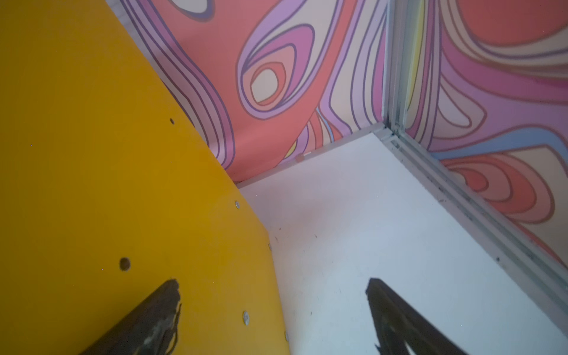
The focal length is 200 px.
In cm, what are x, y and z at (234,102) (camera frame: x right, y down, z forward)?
(-8.6, -14.9, 42.4)

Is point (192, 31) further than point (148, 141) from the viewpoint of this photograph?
Yes

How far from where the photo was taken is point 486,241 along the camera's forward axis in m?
0.296

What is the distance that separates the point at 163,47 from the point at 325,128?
0.370 metres

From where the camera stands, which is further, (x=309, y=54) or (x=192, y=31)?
(x=309, y=54)

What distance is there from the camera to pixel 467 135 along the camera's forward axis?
1.072 ft

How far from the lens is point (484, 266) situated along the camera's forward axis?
27.0 centimetres

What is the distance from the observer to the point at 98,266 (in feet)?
0.260

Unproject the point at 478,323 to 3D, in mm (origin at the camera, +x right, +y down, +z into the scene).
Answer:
(245, 163, 238)

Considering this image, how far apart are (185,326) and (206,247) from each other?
55mm

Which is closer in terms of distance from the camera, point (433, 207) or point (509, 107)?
point (509, 107)

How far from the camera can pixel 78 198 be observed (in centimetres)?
8.0

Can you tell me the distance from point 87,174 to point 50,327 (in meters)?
0.053

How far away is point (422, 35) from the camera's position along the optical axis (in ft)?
1.110

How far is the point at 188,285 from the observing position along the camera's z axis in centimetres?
12.3

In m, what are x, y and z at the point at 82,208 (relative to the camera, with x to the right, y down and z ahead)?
(-0.078, 0.012, 0.081)

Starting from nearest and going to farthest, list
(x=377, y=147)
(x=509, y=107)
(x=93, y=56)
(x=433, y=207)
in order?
(x=93, y=56) → (x=509, y=107) → (x=433, y=207) → (x=377, y=147)

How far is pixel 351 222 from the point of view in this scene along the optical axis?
1.188 ft

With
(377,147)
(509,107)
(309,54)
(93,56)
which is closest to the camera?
(93,56)

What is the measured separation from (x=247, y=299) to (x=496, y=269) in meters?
0.329

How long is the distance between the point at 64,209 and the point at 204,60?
0.366 m

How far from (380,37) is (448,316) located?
0.438 meters

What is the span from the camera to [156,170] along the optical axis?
0.131 meters
